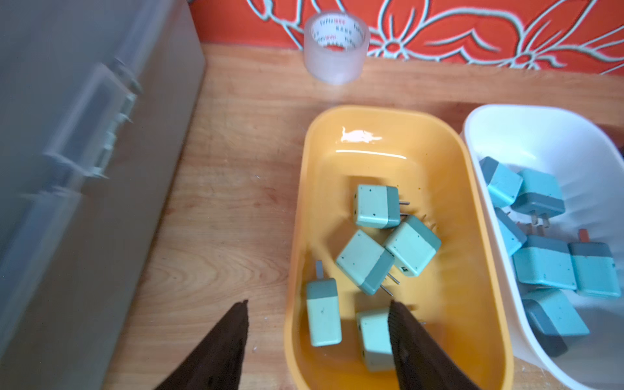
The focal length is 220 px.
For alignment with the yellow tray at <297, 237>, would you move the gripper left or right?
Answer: left
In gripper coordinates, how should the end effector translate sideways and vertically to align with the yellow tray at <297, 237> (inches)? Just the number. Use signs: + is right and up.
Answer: [-0.6, -1.0]
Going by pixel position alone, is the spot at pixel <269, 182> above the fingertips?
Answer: yes
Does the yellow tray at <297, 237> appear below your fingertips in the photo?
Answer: no
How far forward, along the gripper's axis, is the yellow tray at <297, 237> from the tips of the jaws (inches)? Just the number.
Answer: 3.2
